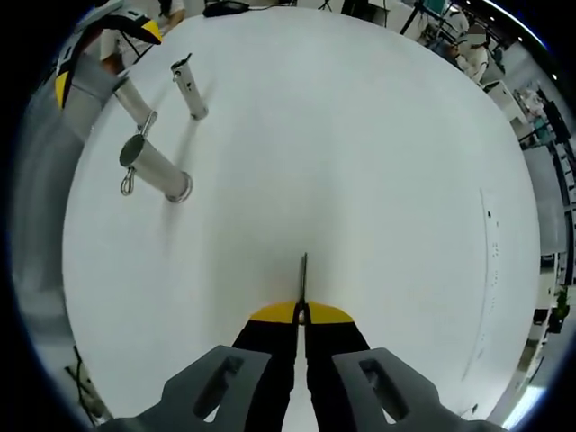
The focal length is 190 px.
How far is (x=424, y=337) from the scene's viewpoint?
128 mm

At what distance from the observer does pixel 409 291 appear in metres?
0.135

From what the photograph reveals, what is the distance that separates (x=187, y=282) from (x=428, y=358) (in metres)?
0.242

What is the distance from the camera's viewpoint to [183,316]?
0.369 feet

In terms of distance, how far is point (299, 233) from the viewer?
13.4 cm

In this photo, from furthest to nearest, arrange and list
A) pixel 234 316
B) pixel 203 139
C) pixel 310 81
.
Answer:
pixel 310 81 > pixel 203 139 > pixel 234 316

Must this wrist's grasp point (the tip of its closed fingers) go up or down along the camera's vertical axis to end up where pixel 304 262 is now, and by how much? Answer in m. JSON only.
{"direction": "up", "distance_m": 0.032}

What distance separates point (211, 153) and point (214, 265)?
0.089 metres

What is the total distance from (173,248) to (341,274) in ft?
0.418

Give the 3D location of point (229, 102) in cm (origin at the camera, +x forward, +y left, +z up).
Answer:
(14.9, 6.6, 11.3)

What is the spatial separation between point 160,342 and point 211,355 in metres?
0.112

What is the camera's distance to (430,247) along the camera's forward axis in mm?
145

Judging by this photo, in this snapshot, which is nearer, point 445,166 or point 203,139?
point 203,139

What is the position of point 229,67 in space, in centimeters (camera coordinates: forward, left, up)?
(16.0, 7.9, 18.0)

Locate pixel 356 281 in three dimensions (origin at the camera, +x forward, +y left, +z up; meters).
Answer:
(0.132, -0.044, -0.045)

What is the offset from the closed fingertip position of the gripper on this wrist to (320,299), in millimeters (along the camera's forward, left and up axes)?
(1, -13, 6)

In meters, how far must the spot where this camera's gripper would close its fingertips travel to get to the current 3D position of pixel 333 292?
0.024

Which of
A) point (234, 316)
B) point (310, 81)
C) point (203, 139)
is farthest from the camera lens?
point (310, 81)

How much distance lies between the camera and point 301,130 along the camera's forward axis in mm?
150

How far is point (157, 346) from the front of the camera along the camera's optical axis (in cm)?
10.2

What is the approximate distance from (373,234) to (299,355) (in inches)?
4.40

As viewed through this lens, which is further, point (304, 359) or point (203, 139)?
point (203, 139)

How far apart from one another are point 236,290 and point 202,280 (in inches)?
1.02

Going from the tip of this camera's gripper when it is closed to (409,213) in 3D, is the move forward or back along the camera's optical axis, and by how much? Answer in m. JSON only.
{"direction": "forward", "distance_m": 0.022}

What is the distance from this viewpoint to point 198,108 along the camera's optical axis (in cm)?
13.0

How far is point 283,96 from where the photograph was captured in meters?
0.156

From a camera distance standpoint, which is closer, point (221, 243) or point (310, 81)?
point (221, 243)
